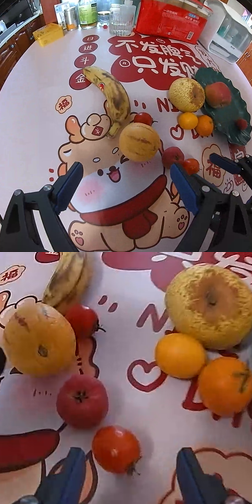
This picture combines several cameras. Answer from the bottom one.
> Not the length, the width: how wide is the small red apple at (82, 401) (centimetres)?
Close to 3.3 centimetres.
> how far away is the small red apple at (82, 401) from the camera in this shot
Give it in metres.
Looks like 0.150 metres.
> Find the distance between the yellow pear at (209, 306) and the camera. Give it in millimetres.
It's 161 millimetres away.
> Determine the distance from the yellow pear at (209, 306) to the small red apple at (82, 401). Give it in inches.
I'd say 4.2 inches.
